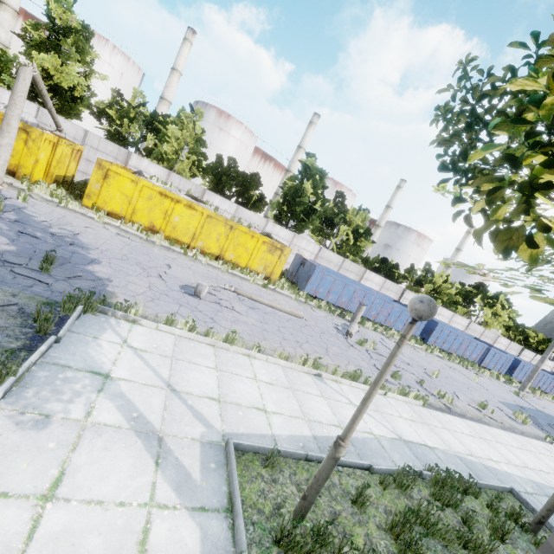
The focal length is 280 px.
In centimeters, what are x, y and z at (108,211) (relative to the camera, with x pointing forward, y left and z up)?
(1488, 905, 351)

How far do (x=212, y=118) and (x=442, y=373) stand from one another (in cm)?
4969

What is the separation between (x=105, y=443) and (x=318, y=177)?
27487 mm

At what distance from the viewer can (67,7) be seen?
18.7 m

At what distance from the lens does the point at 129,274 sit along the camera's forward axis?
8.96m

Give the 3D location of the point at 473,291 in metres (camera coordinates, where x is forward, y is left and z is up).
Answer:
(42.38, -30.13, -2.18)

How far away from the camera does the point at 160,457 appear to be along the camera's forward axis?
12.2ft

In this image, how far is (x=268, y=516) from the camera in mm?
3654

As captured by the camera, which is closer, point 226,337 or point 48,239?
point 226,337

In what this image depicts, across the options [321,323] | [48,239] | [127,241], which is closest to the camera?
[48,239]

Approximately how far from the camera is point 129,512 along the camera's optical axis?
118 inches

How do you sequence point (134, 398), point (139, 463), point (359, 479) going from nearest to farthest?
1. point (139, 463)
2. point (134, 398)
3. point (359, 479)

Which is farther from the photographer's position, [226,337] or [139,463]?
[226,337]

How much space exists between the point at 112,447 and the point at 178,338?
10.7 ft

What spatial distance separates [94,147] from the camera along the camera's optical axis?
64.8ft

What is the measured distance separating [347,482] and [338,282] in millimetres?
16009

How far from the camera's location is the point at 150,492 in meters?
3.26

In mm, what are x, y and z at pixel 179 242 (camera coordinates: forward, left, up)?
(16344, 5746, 2017)

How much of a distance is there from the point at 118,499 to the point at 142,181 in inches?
591

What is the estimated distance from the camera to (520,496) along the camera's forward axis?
6.96 metres

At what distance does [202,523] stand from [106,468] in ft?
4.27

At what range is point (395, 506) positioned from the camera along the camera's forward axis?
191 inches

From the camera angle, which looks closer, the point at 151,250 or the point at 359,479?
the point at 359,479
